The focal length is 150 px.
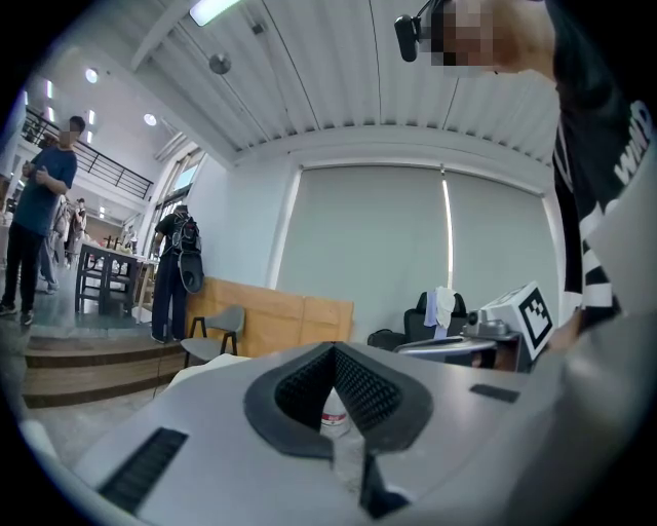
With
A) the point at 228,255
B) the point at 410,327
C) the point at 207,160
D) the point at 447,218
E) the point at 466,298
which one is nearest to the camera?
the point at 410,327

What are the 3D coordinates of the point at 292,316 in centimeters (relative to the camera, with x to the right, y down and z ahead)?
(-33.0, 46.2, 126.4)

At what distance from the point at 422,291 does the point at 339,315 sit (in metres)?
0.792

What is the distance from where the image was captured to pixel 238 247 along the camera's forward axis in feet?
5.213

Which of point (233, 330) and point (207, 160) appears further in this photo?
point (207, 160)

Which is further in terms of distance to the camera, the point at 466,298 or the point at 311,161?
the point at 311,161

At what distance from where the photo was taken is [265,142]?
175.7 cm

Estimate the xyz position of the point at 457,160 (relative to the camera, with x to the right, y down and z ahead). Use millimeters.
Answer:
(1422, -1151, 1256)

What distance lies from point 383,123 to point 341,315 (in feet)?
6.767

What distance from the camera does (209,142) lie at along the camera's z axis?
1.424 meters

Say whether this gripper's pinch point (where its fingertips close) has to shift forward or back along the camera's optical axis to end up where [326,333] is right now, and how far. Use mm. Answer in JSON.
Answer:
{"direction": "forward", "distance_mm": 1065}

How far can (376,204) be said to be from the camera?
1.521 metres

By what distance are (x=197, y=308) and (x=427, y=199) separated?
2.926 meters

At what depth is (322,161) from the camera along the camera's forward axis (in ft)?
5.613

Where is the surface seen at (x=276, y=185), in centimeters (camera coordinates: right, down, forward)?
(-63.4, -91.5, 165.5)

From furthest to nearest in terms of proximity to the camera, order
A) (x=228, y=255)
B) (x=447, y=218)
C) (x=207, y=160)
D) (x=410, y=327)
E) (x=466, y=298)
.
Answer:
(x=207, y=160)
(x=228, y=255)
(x=447, y=218)
(x=466, y=298)
(x=410, y=327)

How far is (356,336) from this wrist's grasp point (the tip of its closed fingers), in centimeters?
139.0

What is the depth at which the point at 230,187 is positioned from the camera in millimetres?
1871

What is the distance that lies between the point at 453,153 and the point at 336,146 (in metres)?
1.326

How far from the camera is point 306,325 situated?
1.224 m

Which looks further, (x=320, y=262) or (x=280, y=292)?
(x=320, y=262)

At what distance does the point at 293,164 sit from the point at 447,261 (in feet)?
6.660

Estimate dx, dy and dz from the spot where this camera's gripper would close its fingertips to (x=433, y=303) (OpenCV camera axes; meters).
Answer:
(0.719, 0.233, 0.848)

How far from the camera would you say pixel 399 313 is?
4.238ft

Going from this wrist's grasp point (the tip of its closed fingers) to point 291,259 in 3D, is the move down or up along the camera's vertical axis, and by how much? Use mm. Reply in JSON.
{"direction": "up", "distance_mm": 93}

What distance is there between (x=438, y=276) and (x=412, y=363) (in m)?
1.534

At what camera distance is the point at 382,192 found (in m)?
1.532
